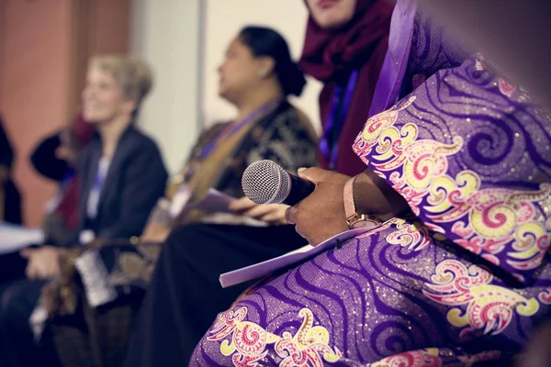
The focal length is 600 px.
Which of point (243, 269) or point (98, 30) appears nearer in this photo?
point (243, 269)

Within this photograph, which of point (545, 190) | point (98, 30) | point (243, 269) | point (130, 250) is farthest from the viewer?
point (98, 30)

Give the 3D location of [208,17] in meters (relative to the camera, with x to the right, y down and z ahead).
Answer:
(-0.31, -0.76, 2.76)

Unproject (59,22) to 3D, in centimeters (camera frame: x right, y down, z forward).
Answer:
(-118, -88, 329)

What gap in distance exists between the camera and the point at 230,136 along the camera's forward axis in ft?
5.53

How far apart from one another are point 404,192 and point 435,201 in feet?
0.11

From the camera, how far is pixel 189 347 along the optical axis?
0.98 m

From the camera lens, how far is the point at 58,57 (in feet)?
10.8

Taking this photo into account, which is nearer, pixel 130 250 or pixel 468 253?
pixel 468 253

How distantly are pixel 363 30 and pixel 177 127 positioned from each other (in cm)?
206

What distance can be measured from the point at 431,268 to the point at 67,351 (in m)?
1.27

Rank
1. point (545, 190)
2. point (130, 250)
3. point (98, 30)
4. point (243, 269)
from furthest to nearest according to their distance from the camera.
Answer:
point (98, 30) → point (130, 250) → point (243, 269) → point (545, 190)

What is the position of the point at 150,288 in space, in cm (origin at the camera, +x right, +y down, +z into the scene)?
(-22, 19, 106)

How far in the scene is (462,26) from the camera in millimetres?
435

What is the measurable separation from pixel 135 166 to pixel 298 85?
0.64 m

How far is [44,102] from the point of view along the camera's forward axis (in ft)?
11.1

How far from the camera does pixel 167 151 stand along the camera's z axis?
3.06 m

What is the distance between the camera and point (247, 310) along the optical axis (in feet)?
2.29

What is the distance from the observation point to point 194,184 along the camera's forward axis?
1.67m

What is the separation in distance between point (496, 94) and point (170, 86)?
2.58 meters

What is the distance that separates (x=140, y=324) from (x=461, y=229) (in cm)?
68

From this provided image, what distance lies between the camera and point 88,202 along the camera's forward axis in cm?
211

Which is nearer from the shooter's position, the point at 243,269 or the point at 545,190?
the point at 545,190
